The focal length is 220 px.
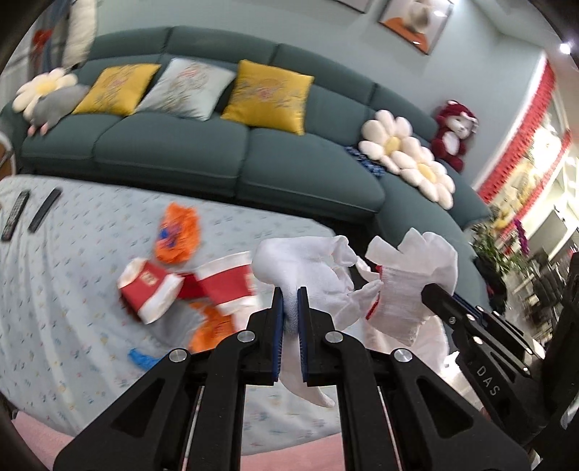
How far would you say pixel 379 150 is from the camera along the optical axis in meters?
1.28

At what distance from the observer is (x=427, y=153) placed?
4.299ft

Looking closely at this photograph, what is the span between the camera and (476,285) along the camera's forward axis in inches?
28.68

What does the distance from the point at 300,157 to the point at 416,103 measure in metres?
1.31

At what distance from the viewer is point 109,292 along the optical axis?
0.28 meters

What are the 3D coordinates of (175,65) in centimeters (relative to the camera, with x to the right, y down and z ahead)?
(-63.7, -94.2, 83.8)

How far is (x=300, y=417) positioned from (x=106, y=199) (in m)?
0.60

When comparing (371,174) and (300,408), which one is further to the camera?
(371,174)

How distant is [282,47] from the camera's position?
3.282 ft

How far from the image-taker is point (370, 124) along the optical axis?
1.24 m

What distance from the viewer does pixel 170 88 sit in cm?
80.8

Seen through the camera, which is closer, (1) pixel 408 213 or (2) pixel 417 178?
(1) pixel 408 213

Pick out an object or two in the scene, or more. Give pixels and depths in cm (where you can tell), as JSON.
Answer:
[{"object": "blue scrap", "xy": [141, 359], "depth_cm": 23.2}, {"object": "white cloth glove", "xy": [308, 268], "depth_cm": 14.1}, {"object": "table", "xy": [72, 290]}]

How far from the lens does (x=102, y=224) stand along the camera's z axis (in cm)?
35.1

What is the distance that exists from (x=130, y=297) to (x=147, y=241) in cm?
15.4

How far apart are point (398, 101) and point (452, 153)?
2.200 ft

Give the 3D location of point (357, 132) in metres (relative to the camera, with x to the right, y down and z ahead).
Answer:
(0.438, -0.668, 1.295)
